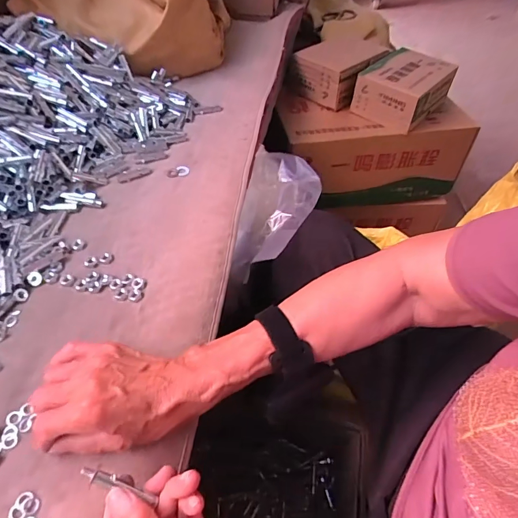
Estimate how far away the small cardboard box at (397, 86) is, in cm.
79.5
